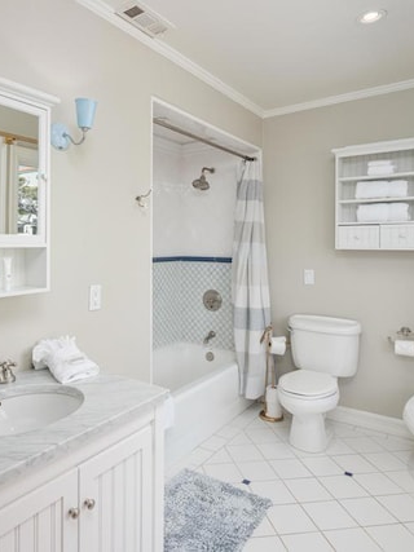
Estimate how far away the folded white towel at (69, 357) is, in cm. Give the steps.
Edge pixels: (31, 363), (97, 363)
Actual size ≈ 26.6 cm
Size in the image = 97 - 31 = 66 px
Focal length ≈ 420 px
Distance from the camera = focal length * actual size / size in the image = 420 * 26.6 / 66 = 169.3 cm
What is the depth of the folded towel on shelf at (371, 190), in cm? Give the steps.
Edge pixels: (354, 191), (387, 190)
Actual size ≈ 22.9 cm
Size in the image = sqrt((387 - 354)^2 + (191 - 190)^2) = 33 px
Distance from the camera = focal length * actual size / size in the image = 420 * 22.9 / 33 = 291.5 cm
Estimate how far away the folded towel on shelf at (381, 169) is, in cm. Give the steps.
Edge pixels: (367, 169), (395, 167)
Actual size ≈ 19.1 cm
Size in the image = sqrt((395 - 367)^2 + (169 - 167)^2) = 28 px
Distance from the camera = focal length * actual size / size in the image = 420 * 19.1 / 28 = 286.5 cm
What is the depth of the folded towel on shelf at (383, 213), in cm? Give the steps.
Edge pixels: (355, 213), (409, 212)
Actual size ≈ 36.8 cm
Size in the image = sqrt((409 - 355)^2 + (213 - 212)^2) = 54 px
Distance from the camera = focal length * actual size / size in the image = 420 * 36.8 / 54 = 286.2 cm
